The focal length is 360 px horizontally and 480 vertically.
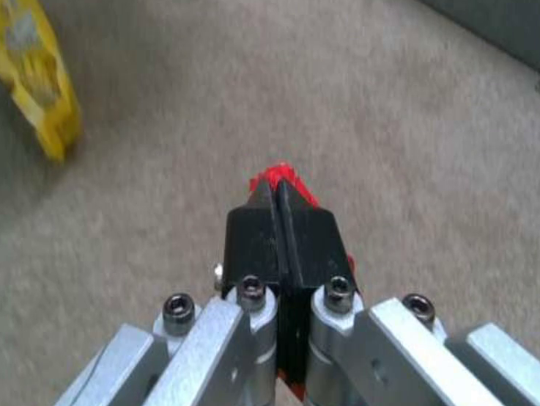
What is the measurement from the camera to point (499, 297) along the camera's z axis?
266mm

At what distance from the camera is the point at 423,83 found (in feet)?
1.21

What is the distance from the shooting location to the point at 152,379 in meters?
0.08

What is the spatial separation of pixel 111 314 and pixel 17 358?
5.0 cm

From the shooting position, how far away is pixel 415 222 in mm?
282

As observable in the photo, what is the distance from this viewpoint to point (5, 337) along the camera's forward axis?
0.19 meters

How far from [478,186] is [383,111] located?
9.1 centimetres

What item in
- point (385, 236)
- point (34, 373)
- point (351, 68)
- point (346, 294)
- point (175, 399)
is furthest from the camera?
point (351, 68)

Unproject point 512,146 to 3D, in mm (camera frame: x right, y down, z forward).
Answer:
(226, -40, 350)

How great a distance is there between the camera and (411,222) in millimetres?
281

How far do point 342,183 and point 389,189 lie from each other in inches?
1.52

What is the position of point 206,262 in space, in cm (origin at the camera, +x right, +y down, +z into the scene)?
(-4.1, 2.9, 23.2)

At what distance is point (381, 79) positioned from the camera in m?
0.36

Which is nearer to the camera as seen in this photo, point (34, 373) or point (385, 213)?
point (34, 373)

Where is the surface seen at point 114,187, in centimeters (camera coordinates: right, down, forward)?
(-10.8, -0.8, 24.4)

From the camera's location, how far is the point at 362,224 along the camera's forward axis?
27.2 cm

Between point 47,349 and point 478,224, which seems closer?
point 47,349

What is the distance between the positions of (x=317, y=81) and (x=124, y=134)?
176mm

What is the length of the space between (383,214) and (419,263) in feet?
0.12

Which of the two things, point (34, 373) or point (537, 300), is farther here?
point (537, 300)

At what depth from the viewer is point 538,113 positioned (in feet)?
1.27

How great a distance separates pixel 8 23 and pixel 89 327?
0.520 ft

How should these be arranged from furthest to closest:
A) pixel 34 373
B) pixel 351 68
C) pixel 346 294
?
pixel 351 68 → pixel 34 373 → pixel 346 294
